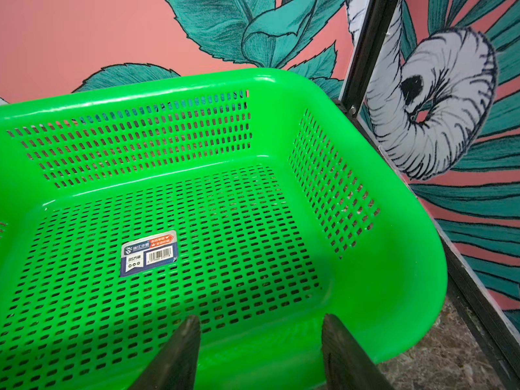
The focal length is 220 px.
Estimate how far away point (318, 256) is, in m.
0.209
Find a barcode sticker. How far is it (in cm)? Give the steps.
Position in the image: (149, 252)
Opposite edges: (121, 260), (177, 244)
Size in pixels = √((177 − 121)² + (260 − 244)²) = 58 px
Real size ≈ 5.4 cm
Depth = focal length × real size / size in pixels = 220 × 5.4 / 58 = 20.5 cm
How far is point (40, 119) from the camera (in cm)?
20.2
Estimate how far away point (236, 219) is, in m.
0.239
